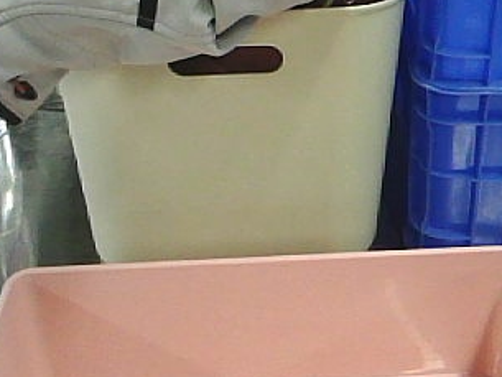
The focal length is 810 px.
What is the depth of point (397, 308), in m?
0.528
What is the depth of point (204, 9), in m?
0.435
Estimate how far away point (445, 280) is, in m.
0.521
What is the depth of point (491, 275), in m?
0.523
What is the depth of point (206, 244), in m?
0.616
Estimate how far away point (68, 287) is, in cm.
50.7
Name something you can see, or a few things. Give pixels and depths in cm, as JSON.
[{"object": "pink plastic bin", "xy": [461, 344], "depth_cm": 54.4}, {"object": "cream plastic basket", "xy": [297, 157], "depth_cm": 58.6}]
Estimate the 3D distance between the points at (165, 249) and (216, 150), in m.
0.096
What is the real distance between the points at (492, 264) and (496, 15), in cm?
16.6
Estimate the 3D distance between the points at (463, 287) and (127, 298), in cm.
21.5
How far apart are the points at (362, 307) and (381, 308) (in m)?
0.012
